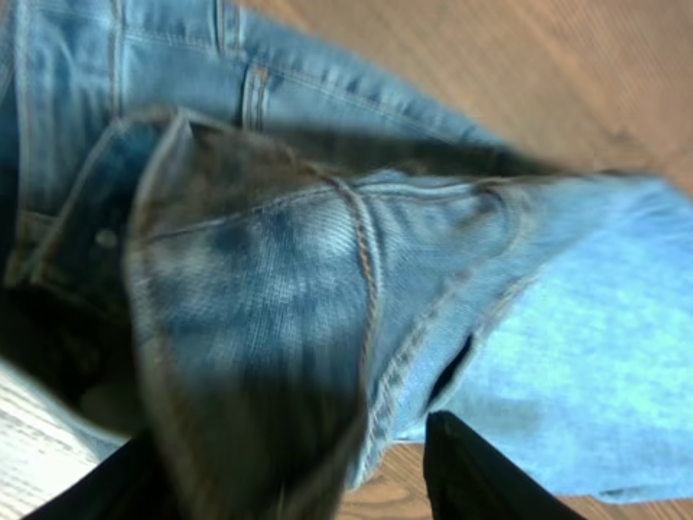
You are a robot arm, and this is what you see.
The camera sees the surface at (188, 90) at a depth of 0.227 m.
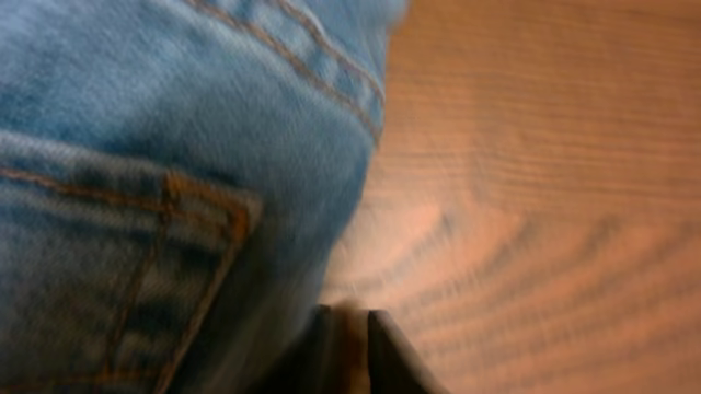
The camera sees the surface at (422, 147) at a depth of 0.124 m.
